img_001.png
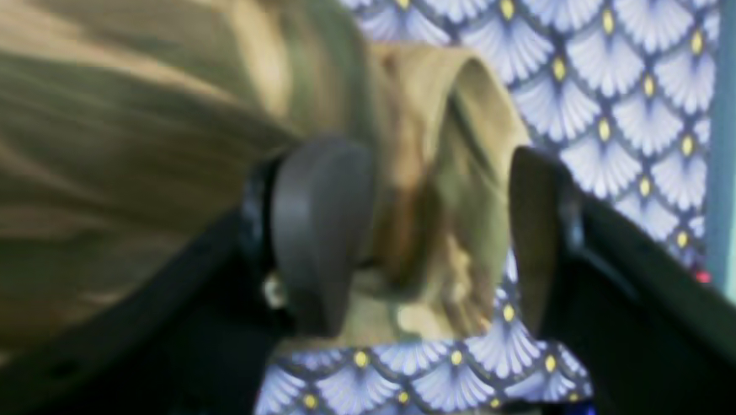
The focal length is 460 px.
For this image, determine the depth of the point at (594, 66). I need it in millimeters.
about 170 mm
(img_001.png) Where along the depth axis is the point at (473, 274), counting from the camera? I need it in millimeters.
about 177 mm
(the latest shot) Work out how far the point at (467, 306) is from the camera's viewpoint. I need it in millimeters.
about 176 mm
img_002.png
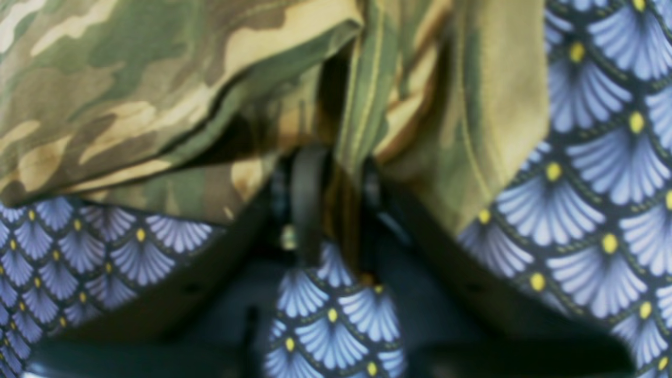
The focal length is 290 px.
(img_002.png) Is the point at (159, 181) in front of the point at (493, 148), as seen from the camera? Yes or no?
no
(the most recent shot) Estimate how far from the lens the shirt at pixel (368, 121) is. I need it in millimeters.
about 99 mm
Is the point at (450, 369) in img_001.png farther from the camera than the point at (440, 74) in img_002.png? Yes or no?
yes
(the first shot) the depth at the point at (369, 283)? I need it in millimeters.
about 168 mm
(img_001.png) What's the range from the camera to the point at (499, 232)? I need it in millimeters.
about 175 mm
